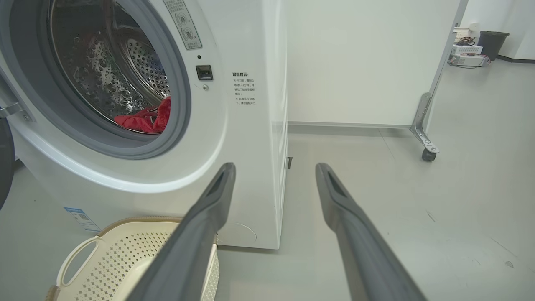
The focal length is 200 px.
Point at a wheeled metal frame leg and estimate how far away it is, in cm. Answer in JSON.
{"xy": [429, 153], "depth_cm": 77.9}
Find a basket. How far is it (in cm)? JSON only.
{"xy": [131, 241], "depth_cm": 49.2}
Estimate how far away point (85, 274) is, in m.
0.398
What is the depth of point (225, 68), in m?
0.269
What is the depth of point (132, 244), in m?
0.497
